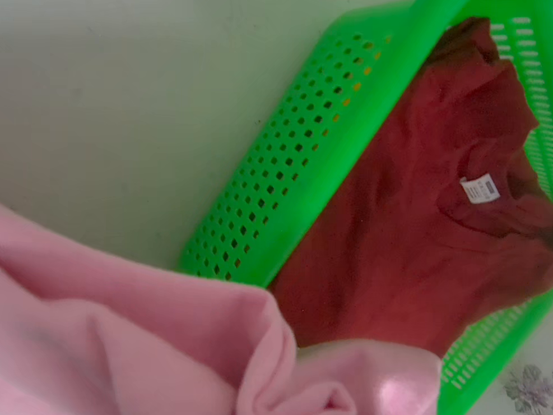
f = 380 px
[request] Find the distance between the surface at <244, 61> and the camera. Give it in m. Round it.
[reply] 0.20
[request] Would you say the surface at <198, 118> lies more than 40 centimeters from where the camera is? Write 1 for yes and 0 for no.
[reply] 0
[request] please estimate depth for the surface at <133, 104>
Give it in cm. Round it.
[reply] 18
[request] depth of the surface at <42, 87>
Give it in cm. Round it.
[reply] 16
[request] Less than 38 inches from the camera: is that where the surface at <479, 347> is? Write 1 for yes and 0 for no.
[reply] 1
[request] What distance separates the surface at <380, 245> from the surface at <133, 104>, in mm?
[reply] 181
